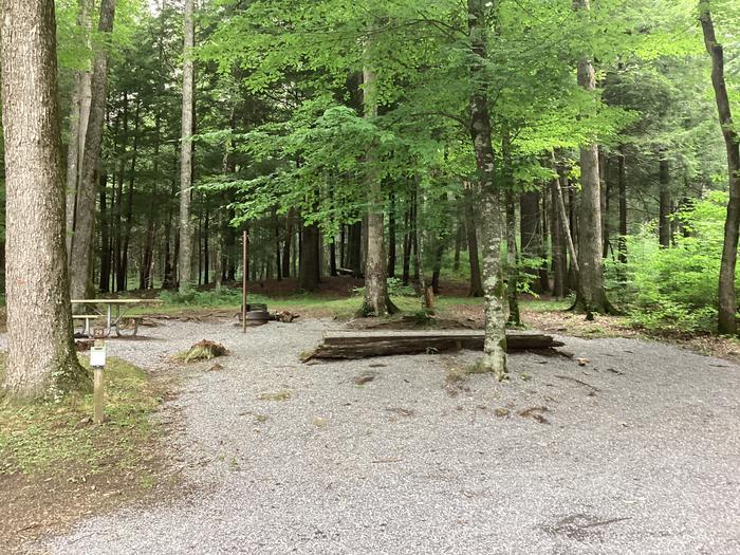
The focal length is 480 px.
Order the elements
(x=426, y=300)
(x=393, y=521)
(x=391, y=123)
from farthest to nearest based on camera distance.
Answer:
(x=426, y=300)
(x=391, y=123)
(x=393, y=521)

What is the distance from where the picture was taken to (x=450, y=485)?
12.1ft

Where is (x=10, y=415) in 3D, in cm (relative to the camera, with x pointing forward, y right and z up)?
(455, -345, -133)

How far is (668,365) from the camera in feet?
26.1

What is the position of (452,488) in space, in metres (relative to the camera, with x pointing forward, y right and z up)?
(3.63, 0.63, -1.62)

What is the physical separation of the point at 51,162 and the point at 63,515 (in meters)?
3.64

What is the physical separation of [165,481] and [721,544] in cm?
384

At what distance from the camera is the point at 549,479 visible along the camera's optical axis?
12.5ft

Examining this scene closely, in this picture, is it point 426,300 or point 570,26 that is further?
point 426,300

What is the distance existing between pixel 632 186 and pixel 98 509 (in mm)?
24693

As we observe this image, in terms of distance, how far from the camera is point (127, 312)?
48.6ft

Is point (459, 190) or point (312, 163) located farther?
point (459, 190)

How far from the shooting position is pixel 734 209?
10.2 metres

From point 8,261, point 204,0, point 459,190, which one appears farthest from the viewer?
point 204,0

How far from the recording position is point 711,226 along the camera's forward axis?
492 inches

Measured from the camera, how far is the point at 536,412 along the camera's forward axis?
17.3 ft

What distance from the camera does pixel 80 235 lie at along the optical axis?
12.1 metres

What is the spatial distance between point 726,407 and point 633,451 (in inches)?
94.2

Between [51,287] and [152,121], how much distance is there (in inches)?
906

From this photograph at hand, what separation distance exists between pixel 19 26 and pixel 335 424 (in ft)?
17.3

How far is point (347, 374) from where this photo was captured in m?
6.66

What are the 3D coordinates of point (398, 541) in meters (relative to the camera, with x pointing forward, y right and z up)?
(2.90, 0.17, -1.61)

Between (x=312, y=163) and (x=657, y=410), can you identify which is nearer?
(x=657, y=410)
